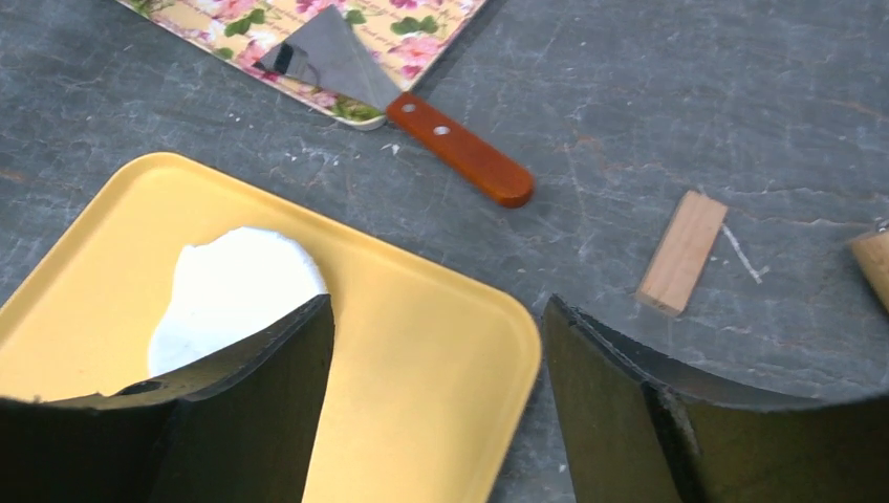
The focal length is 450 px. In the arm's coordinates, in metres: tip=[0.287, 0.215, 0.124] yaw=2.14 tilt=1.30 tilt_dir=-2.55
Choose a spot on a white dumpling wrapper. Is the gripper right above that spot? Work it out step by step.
White dumpling wrapper: at (245, 277)
Spot straight below the gripper: (452, 363)
Offset right in the image ≈ -0.120 m
Offset up in the image ≈ 0.047 m
Image right, in the arm's axes = (cos(yaw), sin(yaw)) = (cos(2.14), sin(2.14)) = (-0.539, 0.842)
Image up, in the arm's axes = (-sin(yaw), cos(yaw)) = (-0.842, -0.539)
Move = offset right * image right + offset up * image up = -0.120 * (-0.539, 0.842) + 0.047 * (-0.842, -0.539) = (0.025, -0.126) m
Target = tip + move = (0.287, 0.215) + (0.025, -0.126) = (0.312, 0.089) m
Distance to move = sqrt(0.025^2 + (-0.126)^2) = 0.128 m
Lined up (within 0.02 m)? 0.128 >= 0.02, so no
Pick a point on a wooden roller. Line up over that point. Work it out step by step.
Wooden roller: at (871, 243)
Spot straight below the gripper: (452, 363)
Offset right in the image ≈ 0.220 m
Offset up in the image ≈ 0.054 m
Image right, in the arm's axes = (cos(yaw), sin(yaw)) = (cos(2.14), sin(2.14)) = (-0.539, 0.842)
Image up, in the arm's axes = (-sin(yaw), cos(yaw)) = (-0.842, -0.539)
Move = offset right * image right + offset up * image up = 0.220 * (-0.539, 0.842) + 0.054 * (-0.842, -0.539) = (-0.164, 0.156) m
Target = tip + move = (0.287, 0.215) + (-0.164, 0.156) = (0.123, 0.371) m
Distance to move = sqrt((-0.164)^2 + 0.156^2) = 0.226 m
Already lined up (within 0.02 m)? 0.226 >= 0.02, so no
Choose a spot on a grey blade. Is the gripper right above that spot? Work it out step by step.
Grey blade: at (322, 57)
Spot straight below the gripper: (452, 363)
Offset right in the image ≈ -0.094 m
Offset up in the image ≈ 0.222 m
Image right, in the arm's axes = (cos(yaw), sin(yaw)) = (cos(2.14), sin(2.14)) = (-0.539, 0.842)
Image up, in the arm's axes = (-sin(yaw), cos(yaw)) = (-0.842, -0.539)
Move = offset right * image right + offset up * image up = -0.094 * (-0.539, 0.842) + 0.222 * (-0.842, -0.539) = (-0.136, -0.199) m
Target = tip + move = (0.287, 0.215) + (-0.136, -0.199) = (0.151, 0.016) m
Distance to move = sqrt((-0.136)^2 + (-0.199)^2) = 0.241 m
Lined up (within 0.02 m)? 0.241 >= 0.02, so no
